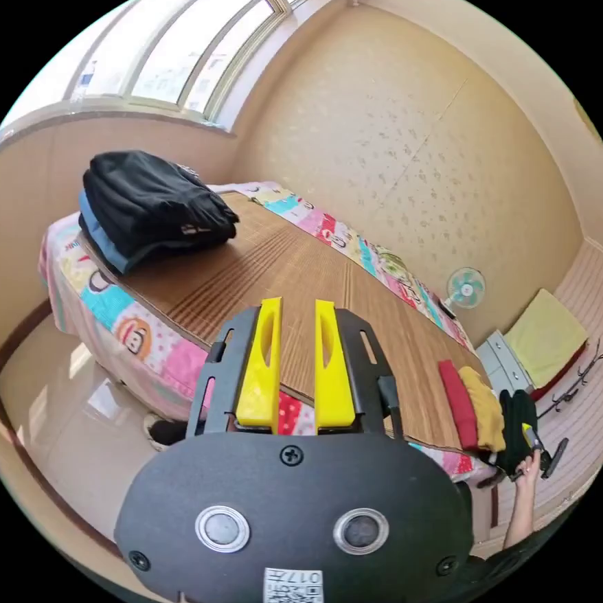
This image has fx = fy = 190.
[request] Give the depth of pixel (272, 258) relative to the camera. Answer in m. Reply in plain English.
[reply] 0.67 metres.
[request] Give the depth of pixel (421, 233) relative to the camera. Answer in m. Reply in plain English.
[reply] 1.56 metres.
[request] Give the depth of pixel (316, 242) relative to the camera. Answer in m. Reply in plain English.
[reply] 1.02 metres.
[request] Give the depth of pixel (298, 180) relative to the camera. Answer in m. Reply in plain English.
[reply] 1.63 metres.
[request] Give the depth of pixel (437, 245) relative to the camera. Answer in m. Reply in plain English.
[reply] 1.57 metres.
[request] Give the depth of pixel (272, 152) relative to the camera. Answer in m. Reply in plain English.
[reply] 1.54 metres.
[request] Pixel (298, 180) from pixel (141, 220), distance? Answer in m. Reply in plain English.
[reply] Somewhere around 1.69 metres.
